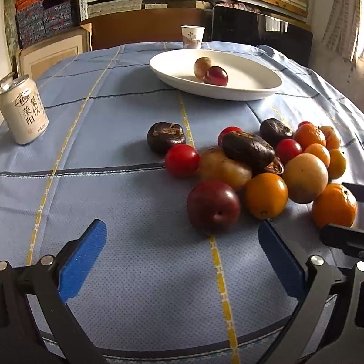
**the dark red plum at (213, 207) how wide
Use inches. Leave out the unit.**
1.5

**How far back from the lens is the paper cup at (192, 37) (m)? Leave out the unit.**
0.462

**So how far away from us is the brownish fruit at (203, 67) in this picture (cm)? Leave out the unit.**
28.4

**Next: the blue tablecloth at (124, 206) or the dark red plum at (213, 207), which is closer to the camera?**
dark red plum

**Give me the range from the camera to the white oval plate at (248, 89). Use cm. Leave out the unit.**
22.9

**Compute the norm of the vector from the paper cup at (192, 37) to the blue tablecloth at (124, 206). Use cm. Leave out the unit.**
53.8

